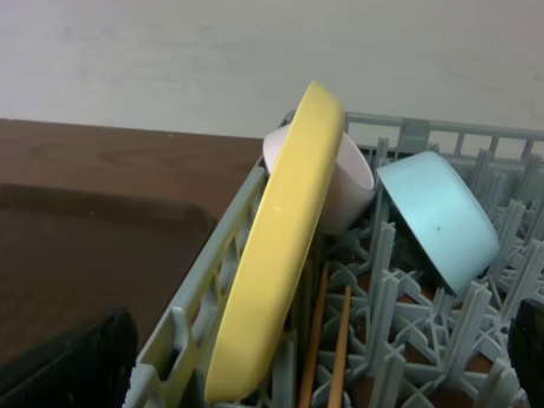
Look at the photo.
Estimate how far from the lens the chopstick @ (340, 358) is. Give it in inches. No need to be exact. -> 10 inches.
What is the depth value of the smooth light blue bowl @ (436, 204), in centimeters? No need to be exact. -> 26 centimeters.
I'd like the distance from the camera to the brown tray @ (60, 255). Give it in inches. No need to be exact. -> 14 inches.
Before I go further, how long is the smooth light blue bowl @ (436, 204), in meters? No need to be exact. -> 0.10 meters.
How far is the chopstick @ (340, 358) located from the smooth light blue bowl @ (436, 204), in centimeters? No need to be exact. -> 12 centimeters.
